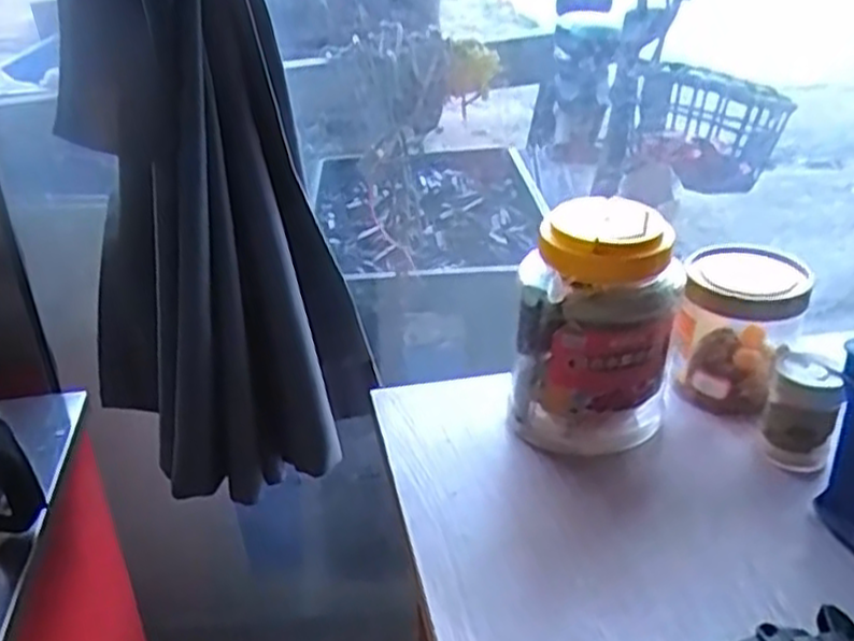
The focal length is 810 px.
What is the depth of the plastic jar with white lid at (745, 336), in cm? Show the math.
Edge pixels: (742, 243), (742, 415)
Physical span: about 12.9 cm
Span in pixels = 415 - 243 = 172 px
Distance = focal length * physical span / span in pixels = 810 * 12.9 / 172 = 60.8 cm
